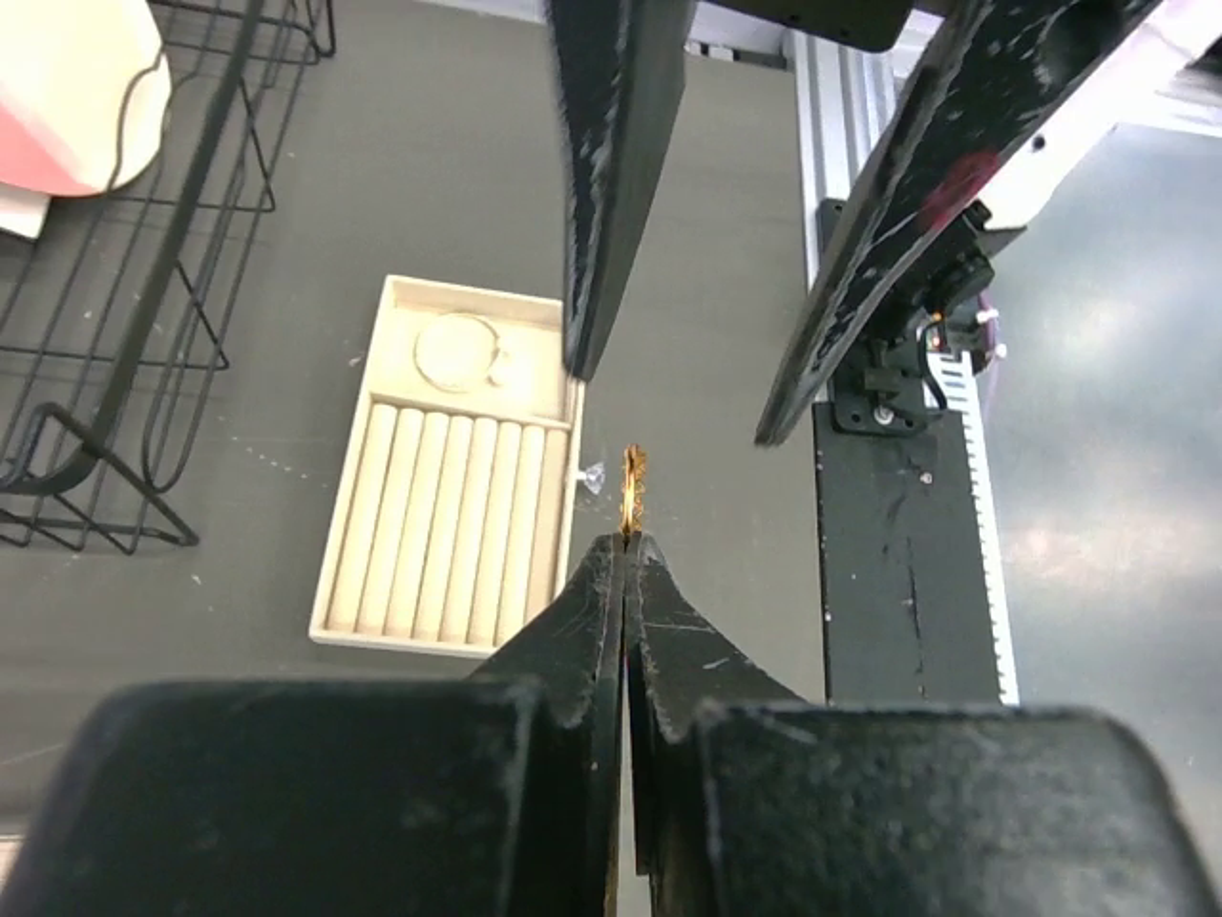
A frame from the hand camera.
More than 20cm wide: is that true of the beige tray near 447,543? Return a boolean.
false
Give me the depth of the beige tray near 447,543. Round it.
Approximately 43cm.
